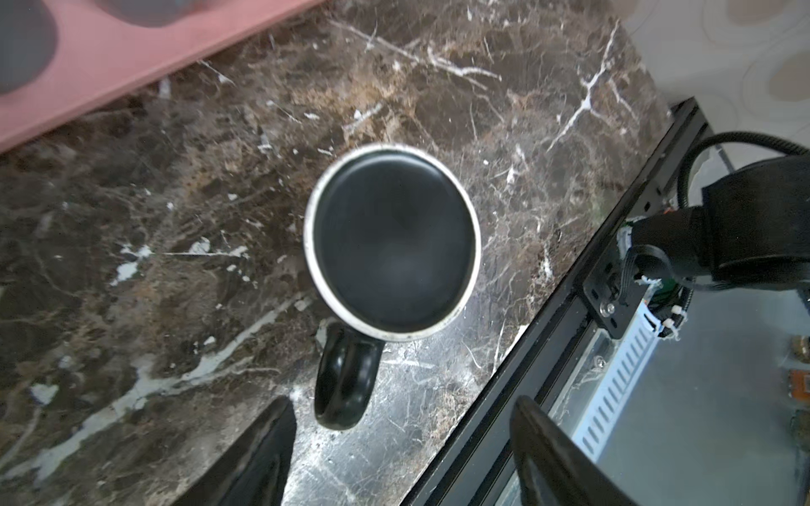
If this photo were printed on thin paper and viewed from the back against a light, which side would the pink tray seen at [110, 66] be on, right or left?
right
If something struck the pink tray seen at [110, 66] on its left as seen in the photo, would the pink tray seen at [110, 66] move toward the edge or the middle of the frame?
the middle
